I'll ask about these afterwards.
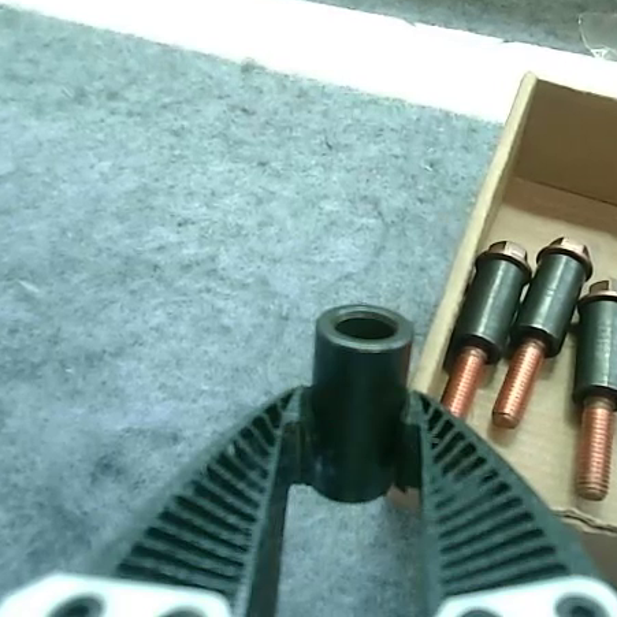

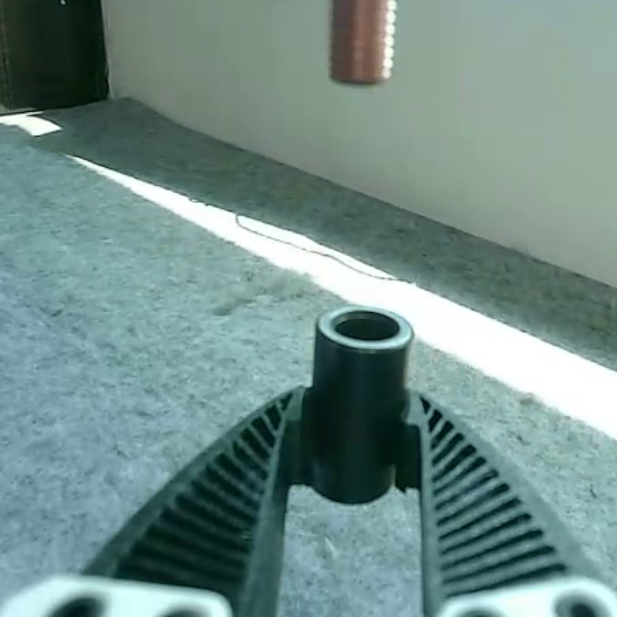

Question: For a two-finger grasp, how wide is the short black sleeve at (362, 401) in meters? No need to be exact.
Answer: 0.02

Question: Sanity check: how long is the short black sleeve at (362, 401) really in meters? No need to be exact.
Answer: 0.04

